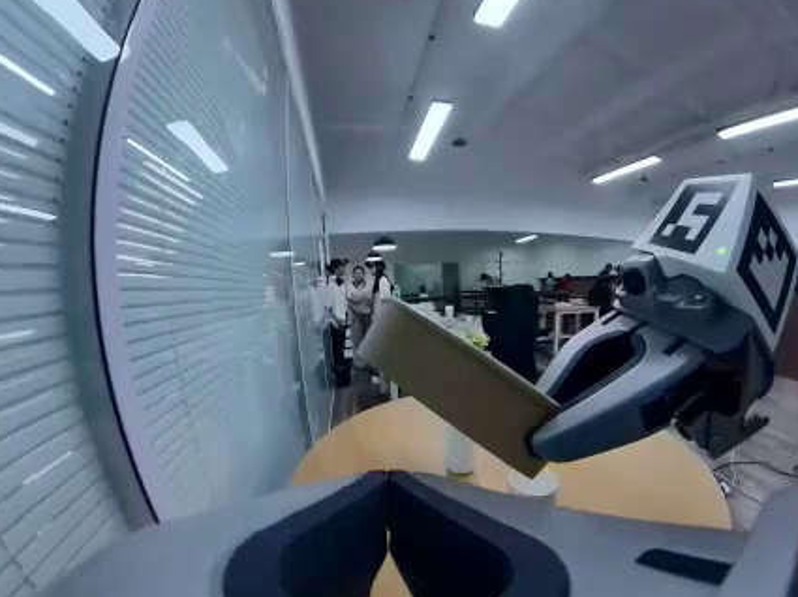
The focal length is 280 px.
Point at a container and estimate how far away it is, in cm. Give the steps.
Pixel: (457, 385)
Opposite edges: (441, 417), (485, 352)
Span in pixels = √((485 - 441)² + (417 - 352)²) = 78 px
Actual span ≈ 4.7 cm
Depth = focal length × actual span / span in pixels = 280 × 4.7 / 78 = 16.9 cm
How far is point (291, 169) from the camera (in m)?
1.459
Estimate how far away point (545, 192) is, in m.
4.708
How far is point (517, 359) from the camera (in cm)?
175.2
